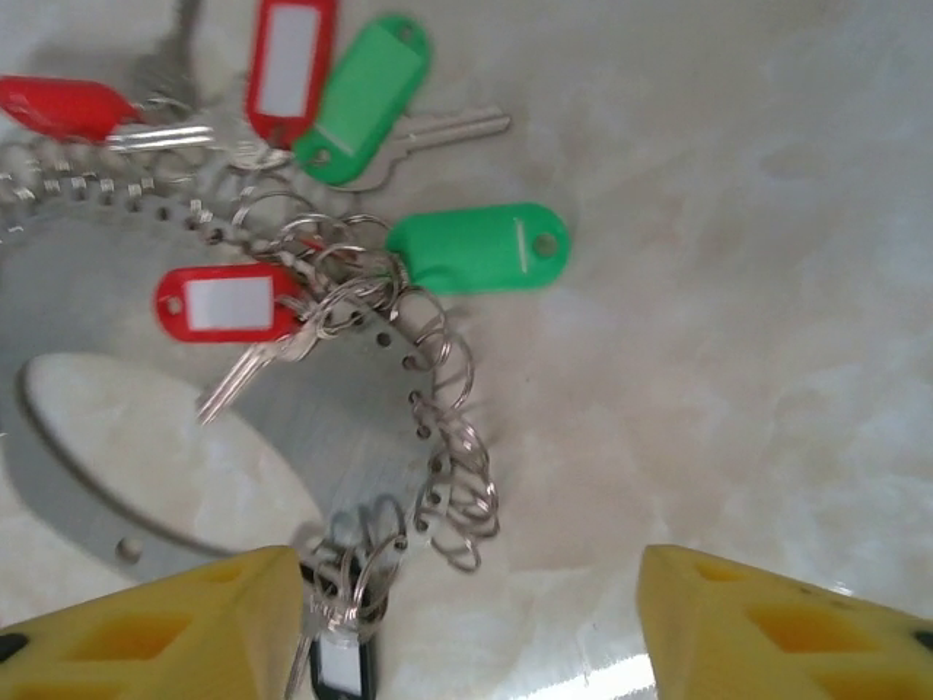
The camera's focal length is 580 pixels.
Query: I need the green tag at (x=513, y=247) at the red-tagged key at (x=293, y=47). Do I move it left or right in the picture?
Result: left
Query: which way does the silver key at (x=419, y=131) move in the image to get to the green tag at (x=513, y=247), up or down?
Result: down
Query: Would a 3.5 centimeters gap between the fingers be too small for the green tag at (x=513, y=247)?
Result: no
